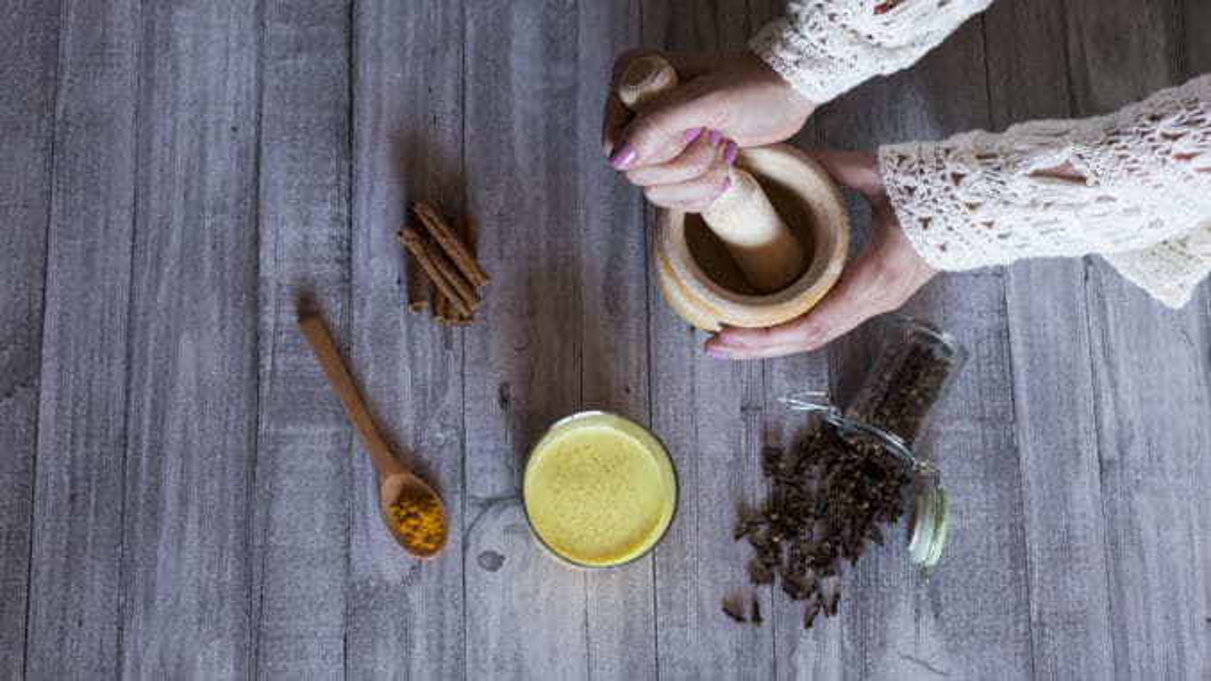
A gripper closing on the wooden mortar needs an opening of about 4.2 inches.
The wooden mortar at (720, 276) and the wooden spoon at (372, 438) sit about 8.9 inches from each other.
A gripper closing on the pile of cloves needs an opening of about 3.2 inches.
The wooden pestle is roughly 1.3 inches across.
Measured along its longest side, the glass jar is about 5.7 inches.
